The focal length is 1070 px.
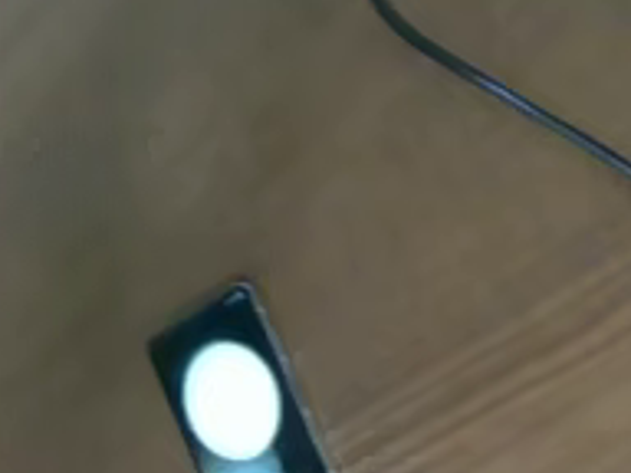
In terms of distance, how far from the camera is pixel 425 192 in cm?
45.4

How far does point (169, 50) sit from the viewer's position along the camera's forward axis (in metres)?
0.532

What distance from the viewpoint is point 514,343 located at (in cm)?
43.2

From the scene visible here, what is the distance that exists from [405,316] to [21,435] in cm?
25.5

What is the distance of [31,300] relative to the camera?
58.9 centimetres

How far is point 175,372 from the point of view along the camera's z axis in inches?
20.70

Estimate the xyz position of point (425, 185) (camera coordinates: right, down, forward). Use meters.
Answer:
(0.047, -0.021, 0.454)

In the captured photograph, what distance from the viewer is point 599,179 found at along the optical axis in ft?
1.350

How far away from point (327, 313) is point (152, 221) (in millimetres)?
112

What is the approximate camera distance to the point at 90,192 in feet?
1.844

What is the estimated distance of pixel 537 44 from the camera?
0.425m

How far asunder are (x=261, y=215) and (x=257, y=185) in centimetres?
1.4

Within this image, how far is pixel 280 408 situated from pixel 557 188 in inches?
6.48

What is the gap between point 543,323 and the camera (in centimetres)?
42.5

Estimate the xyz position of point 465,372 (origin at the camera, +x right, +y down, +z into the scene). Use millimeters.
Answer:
(63, 57, 444)

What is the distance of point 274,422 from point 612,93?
212 mm

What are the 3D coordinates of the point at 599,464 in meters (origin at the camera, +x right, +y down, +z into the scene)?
(0.112, 0.090, 0.412)

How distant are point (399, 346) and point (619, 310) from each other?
3.93 inches

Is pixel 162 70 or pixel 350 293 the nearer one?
pixel 350 293
